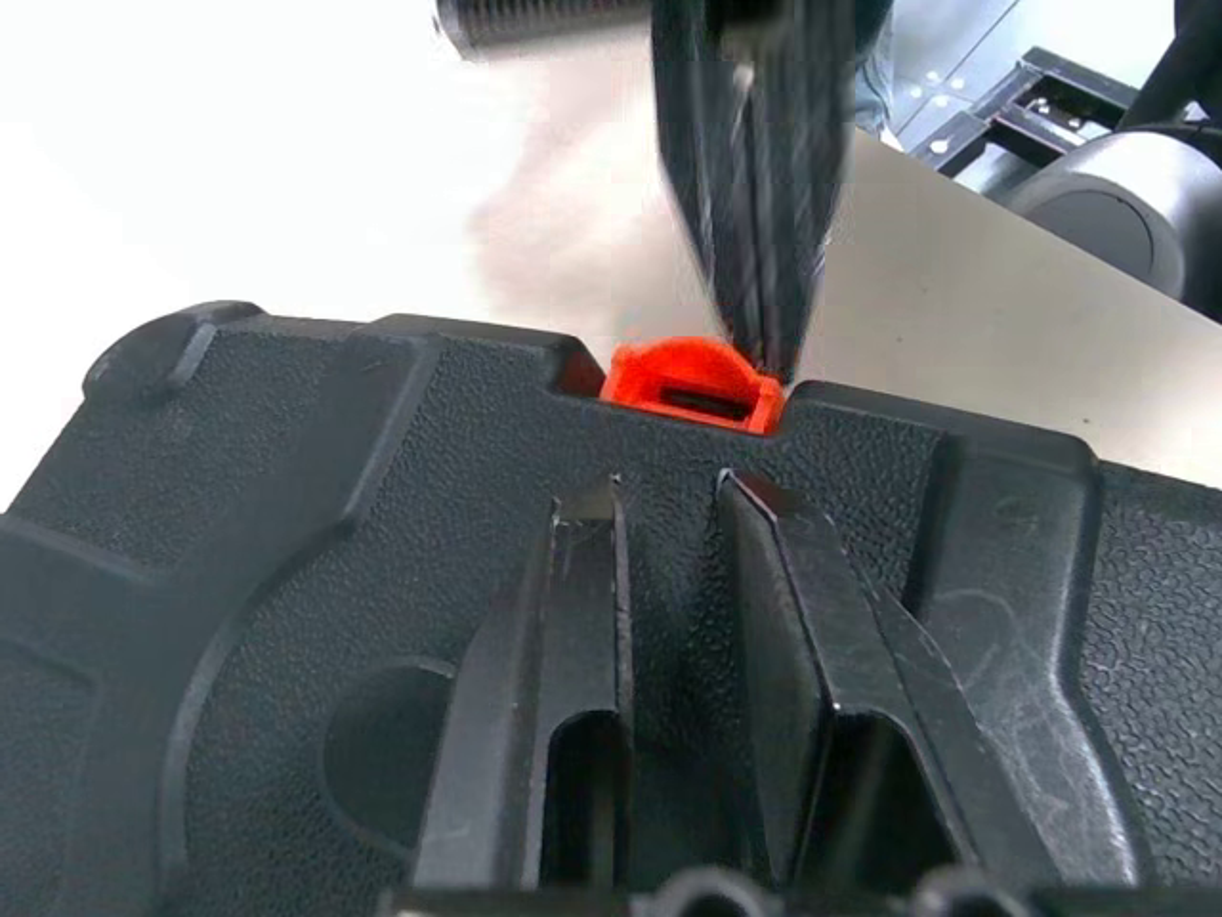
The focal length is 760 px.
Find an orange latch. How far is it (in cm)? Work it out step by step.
Pixel: (692, 383)
Edges: (611, 362), (783, 396)
Apparent size = sqrt((783 - 611)^2 + (396 - 362)^2) = 175 px
True size ≈ 2.9 cm
Depth = focal length * true size / apparent size = 760 * 2.9 / 175 = 12.6 cm
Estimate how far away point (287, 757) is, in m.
0.104
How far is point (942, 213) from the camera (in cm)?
17.9
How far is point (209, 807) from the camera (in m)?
0.104
